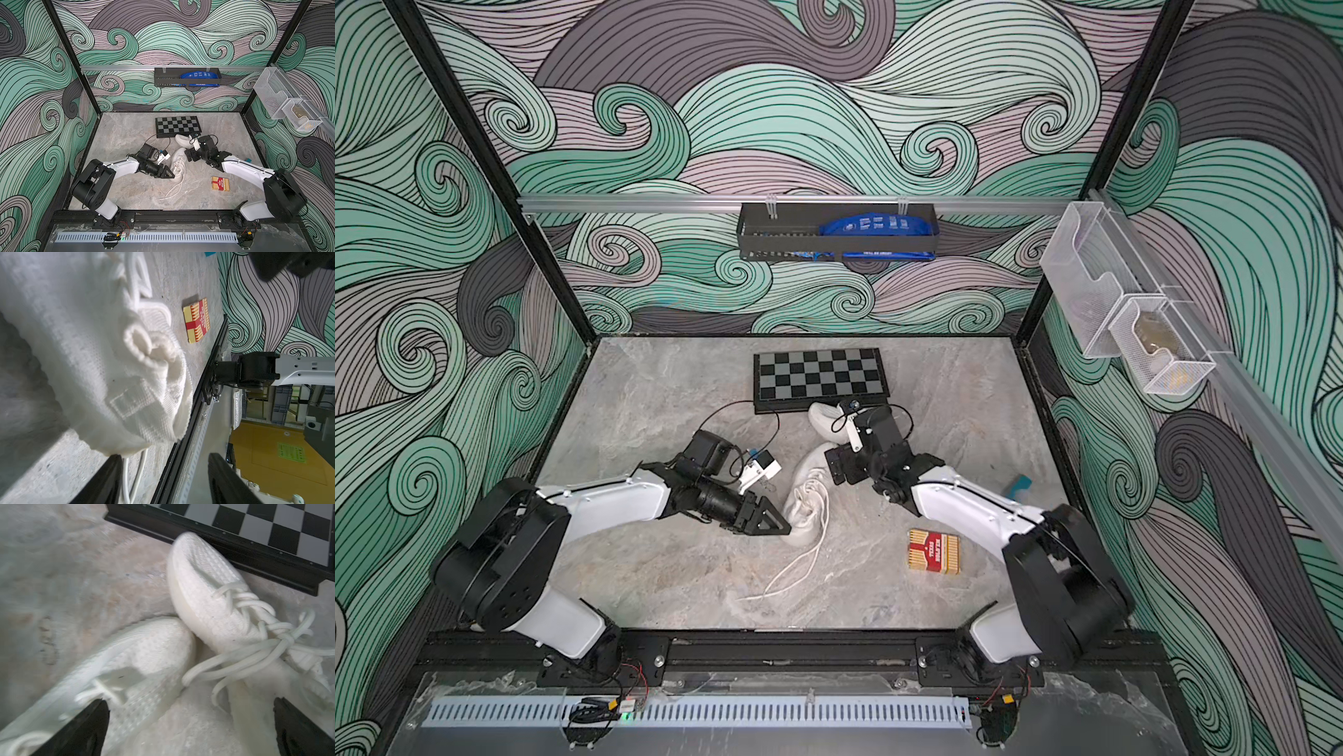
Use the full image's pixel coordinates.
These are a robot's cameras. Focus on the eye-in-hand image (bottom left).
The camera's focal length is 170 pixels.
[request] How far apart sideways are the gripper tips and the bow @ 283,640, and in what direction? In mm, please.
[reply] 79 millimeters right
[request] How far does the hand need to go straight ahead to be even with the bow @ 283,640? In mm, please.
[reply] 56 millimeters
